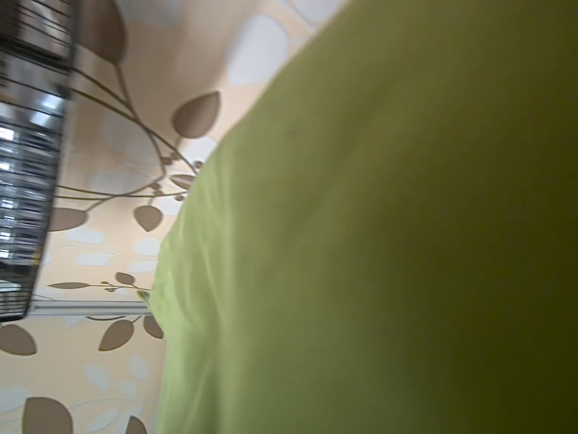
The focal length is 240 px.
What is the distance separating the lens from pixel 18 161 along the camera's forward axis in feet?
0.481

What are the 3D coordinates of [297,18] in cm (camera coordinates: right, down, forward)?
(0.9, -20.3, 26.1)

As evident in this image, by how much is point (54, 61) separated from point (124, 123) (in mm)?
202

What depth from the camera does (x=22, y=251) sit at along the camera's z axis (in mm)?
218

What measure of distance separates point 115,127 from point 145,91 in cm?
7.0

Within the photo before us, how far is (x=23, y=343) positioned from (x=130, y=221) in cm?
49.7

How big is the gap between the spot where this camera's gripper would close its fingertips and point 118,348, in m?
0.878

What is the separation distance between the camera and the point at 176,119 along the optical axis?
0.324m

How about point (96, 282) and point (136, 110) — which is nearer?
point (136, 110)

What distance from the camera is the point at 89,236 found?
1.565ft

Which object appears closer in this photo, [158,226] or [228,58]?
[228,58]

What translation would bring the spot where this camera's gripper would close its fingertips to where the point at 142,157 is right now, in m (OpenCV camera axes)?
(-0.217, -0.132, 0.262)

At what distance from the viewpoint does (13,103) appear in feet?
0.417

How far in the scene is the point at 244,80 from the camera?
302 millimetres

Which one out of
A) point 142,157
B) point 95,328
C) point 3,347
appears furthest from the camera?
point 95,328

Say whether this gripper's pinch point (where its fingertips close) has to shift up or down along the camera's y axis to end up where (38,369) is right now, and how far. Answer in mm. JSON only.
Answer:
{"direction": "down", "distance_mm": 312}

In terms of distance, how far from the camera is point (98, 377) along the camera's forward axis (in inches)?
26.52

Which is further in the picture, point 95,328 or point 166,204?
point 95,328

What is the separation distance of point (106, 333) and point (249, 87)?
815mm

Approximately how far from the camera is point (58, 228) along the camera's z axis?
0.438 m

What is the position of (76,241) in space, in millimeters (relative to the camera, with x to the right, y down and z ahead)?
(-426, 45, 480)

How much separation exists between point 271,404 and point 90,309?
0.899m

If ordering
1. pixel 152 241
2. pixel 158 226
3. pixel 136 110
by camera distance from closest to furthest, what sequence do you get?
pixel 136 110 < pixel 158 226 < pixel 152 241

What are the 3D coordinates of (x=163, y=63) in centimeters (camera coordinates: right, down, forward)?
(-14.2, -16.3, 26.9)

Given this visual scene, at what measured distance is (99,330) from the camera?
0.725m

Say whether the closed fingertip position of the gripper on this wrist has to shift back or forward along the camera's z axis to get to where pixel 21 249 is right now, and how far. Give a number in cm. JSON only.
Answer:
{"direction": "forward", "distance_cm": 12.0}

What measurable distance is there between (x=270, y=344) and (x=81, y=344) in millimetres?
870
